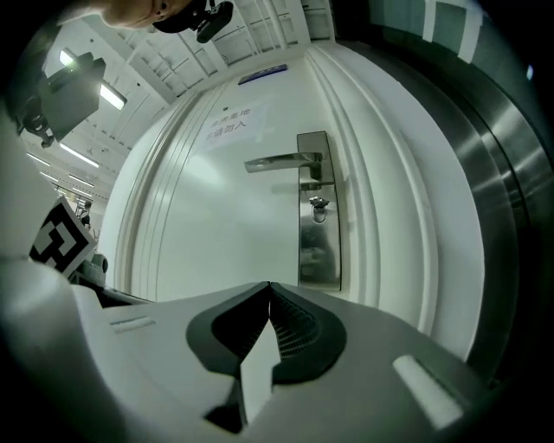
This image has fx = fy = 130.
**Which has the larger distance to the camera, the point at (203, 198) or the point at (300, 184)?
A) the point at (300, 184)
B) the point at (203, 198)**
B

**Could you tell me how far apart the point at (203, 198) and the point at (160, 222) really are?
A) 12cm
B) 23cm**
B

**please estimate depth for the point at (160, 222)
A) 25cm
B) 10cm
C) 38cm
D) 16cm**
C

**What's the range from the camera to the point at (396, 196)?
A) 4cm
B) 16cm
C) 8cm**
B

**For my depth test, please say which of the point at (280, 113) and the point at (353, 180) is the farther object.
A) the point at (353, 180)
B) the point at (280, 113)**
B

